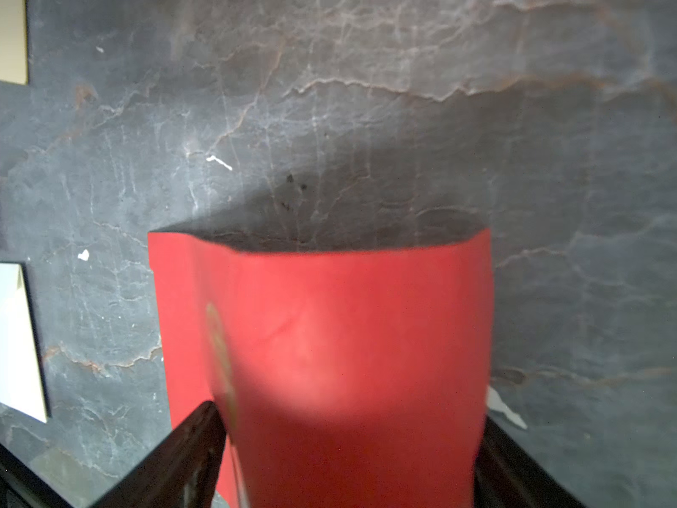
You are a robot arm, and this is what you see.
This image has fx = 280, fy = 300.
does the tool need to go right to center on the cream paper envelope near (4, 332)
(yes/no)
No.

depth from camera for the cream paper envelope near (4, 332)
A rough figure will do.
The cream paper envelope near (4, 332) appears at a camera distance of 22 cm.

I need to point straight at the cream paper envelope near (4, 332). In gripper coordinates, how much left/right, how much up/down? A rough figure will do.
The sideways and vertical offset from the gripper's axis to the cream paper envelope near (4, 332) is 26 cm to the left and 6 cm down.

